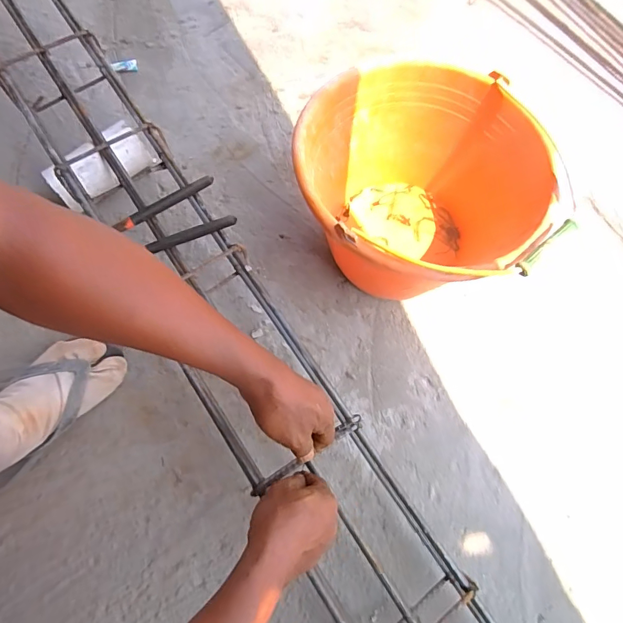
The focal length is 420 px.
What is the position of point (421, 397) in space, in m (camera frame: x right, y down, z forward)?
(0.159, 0.125, 0.605)

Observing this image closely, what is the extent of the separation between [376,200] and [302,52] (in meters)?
0.371

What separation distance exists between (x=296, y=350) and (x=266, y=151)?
40.6 cm

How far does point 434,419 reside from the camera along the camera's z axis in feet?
1.960

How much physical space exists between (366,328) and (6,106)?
809 mm

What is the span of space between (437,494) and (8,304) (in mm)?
536

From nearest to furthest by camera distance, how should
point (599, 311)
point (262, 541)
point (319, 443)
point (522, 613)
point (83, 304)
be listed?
point (83, 304)
point (262, 541)
point (319, 443)
point (522, 613)
point (599, 311)

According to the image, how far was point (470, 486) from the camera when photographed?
567 mm

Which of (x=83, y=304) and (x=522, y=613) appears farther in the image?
(x=522, y=613)

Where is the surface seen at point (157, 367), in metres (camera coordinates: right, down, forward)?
(-0.230, 0.083, 0.622)

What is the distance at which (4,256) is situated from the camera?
22.6 cm

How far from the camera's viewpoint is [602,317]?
2.139ft

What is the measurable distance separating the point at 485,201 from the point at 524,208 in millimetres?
55

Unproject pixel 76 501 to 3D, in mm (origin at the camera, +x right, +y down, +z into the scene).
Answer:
(-318, 257, 564)

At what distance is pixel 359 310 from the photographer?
0.642m

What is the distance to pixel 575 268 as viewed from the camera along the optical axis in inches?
26.31

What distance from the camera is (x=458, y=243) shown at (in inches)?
26.18

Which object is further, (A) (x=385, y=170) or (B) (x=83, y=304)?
(A) (x=385, y=170)

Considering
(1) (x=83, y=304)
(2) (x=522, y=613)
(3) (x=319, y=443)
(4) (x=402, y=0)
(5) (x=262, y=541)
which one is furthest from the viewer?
(4) (x=402, y=0)

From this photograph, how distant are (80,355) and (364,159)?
50.5cm

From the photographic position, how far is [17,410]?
513 millimetres

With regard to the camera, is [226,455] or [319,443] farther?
[226,455]

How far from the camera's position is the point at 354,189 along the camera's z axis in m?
0.688
